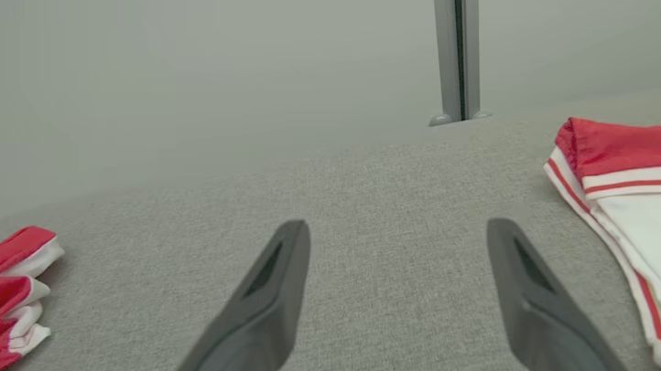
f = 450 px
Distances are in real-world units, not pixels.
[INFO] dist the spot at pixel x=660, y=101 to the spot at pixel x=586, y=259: 25 cm.
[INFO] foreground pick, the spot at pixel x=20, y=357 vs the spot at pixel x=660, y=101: The spot at pixel x=20, y=357.
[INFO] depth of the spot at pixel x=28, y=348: 25 cm.
